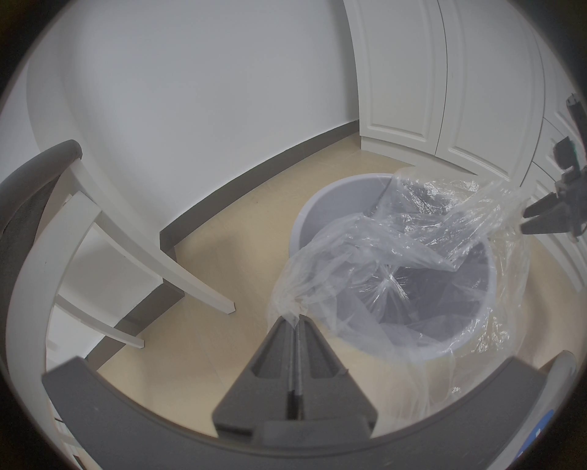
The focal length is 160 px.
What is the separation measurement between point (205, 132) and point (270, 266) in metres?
0.533

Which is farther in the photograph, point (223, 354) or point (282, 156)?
point (282, 156)

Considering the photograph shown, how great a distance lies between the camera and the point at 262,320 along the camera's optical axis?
13.47 inches

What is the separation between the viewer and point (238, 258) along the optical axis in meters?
0.480

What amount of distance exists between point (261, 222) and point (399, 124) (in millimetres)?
746

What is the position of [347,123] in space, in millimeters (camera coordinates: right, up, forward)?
(371, 757, 907)

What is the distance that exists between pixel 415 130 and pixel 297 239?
0.771m

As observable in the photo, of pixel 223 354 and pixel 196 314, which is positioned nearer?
pixel 223 354

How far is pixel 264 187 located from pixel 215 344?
640 millimetres

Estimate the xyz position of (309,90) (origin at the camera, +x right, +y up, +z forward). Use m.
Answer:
(0.084, 0.731, 0.621)

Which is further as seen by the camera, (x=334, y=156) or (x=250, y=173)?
(x=334, y=156)

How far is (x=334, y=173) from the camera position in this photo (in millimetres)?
684

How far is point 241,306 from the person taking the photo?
374 millimetres

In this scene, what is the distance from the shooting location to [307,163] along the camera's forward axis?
2.623ft

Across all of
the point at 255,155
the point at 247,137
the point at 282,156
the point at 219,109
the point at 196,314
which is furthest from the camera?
the point at 282,156

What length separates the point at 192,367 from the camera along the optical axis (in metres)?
0.281

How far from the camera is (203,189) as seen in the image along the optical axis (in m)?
0.582

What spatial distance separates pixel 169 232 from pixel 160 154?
1.014 feet

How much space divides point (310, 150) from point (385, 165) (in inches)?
16.46

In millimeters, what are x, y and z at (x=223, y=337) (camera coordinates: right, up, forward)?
(-170, -250, 328)

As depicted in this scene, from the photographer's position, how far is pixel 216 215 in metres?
0.663

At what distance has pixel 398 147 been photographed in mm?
619

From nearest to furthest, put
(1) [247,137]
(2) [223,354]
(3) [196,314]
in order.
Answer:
1. (2) [223,354]
2. (3) [196,314]
3. (1) [247,137]
